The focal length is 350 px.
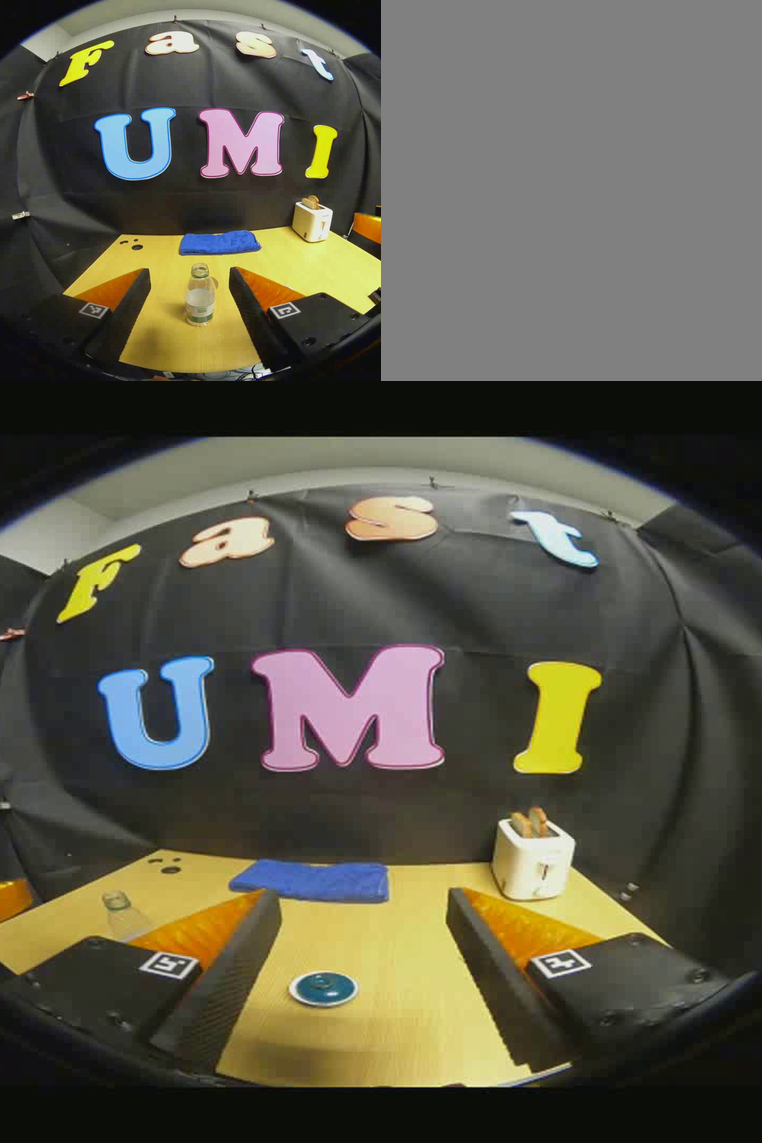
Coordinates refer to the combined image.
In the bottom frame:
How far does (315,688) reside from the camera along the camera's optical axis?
27.02 inches

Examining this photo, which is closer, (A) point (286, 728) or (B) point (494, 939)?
(B) point (494, 939)

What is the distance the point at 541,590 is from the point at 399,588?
12.82 inches

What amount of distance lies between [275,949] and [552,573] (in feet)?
3.43

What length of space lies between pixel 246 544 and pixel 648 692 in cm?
104.7

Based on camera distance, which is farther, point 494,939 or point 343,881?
point 343,881

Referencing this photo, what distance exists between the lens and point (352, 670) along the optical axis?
0.69m

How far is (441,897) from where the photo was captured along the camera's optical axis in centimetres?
65.9

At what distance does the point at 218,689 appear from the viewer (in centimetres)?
68.4

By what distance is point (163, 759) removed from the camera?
0.71 meters

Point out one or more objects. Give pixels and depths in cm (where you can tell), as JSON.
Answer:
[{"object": "cloth", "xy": [311, 880], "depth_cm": 71.4}, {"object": "table", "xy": [414, 986], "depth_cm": 38.3}, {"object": "bottle", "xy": [122, 914]}, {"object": "round blue coaster", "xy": [323, 987], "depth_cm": 36.0}]

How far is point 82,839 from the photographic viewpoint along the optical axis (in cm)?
70.3

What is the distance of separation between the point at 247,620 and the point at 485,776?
653mm

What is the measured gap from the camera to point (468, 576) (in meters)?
0.62

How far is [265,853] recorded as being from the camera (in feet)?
2.58

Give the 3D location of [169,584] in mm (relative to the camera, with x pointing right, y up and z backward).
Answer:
(-530, 521, -624)

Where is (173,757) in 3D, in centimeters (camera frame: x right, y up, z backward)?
(-49.7, 1.5, -70.8)

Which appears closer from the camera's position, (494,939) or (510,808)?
(494,939)
